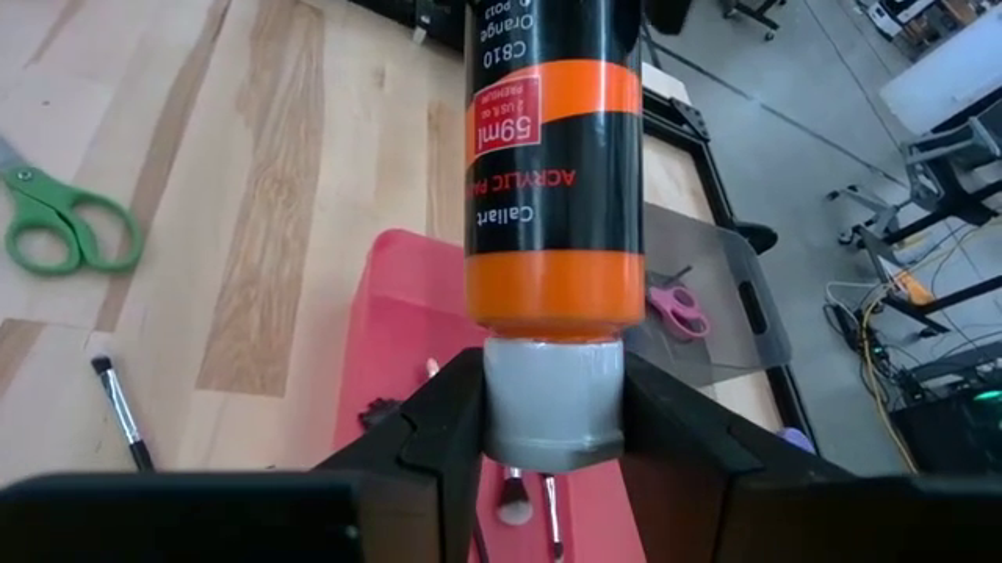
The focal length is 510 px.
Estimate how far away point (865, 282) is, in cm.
306.6
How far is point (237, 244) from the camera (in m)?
0.327
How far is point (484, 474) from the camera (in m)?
0.336
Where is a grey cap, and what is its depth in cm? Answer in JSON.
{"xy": [551, 402], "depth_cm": 8.4}
